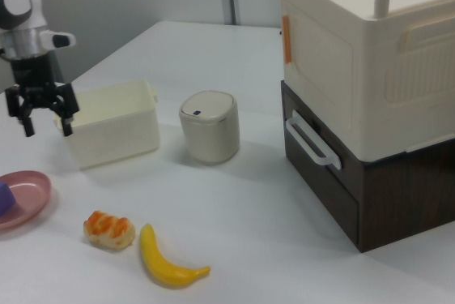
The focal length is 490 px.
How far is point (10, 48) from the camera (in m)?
0.908
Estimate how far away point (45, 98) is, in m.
0.962
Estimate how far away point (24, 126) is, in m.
1.008
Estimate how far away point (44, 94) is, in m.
0.963
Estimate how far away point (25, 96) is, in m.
0.969
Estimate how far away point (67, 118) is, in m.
0.976
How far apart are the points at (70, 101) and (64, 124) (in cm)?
5.0
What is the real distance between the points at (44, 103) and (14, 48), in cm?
11.9
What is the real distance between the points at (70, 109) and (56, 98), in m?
0.052
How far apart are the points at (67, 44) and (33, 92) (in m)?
0.119
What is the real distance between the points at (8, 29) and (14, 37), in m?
0.060
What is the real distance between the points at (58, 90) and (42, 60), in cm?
6.4
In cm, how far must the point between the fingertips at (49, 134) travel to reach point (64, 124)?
5.6
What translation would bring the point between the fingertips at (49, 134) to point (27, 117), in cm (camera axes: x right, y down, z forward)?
-4.6, -3.5, 0.4
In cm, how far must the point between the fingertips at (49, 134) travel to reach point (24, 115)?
6.2
